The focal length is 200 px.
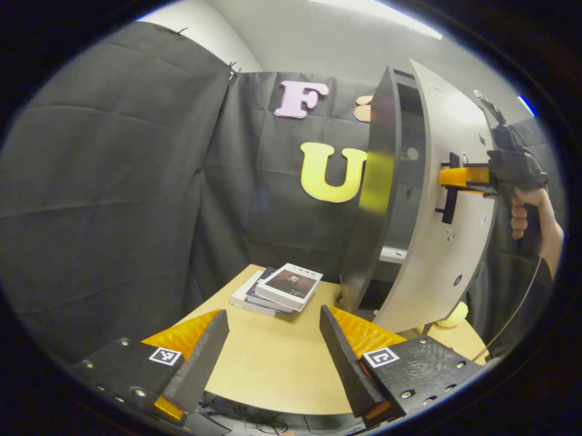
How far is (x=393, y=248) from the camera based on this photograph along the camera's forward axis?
524mm

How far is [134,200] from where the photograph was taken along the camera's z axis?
56.1 centimetres

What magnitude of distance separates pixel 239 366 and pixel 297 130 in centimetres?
111.9

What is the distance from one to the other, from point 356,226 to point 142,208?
33.17 inches

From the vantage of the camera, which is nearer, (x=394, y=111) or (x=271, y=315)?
(x=394, y=111)

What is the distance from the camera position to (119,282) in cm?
49.6

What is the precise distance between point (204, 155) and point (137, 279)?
0.76 meters

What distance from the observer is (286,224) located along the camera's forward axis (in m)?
0.92

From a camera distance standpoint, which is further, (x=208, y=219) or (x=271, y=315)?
(x=208, y=219)

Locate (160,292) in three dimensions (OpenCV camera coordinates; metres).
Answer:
(-0.603, 0.402, 0.694)

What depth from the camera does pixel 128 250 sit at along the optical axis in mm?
550

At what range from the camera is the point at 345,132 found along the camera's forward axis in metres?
0.90

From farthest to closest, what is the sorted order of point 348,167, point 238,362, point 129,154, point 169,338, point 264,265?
1. point 264,265
2. point 348,167
3. point 129,154
4. point 238,362
5. point 169,338

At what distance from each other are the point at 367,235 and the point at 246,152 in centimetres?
74.0

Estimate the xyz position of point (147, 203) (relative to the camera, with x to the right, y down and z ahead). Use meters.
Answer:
(-0.572, -0.072, 0.621)

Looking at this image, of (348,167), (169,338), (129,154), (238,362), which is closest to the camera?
(169,338)

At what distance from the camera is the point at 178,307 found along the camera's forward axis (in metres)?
0.79

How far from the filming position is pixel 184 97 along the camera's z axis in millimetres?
653

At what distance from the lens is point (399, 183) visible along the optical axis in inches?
26.28

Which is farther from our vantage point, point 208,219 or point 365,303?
point 208,219

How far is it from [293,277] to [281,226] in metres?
0.32

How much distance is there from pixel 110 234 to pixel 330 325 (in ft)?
2.52

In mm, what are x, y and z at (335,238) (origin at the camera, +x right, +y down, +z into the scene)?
(212, 108, 897)
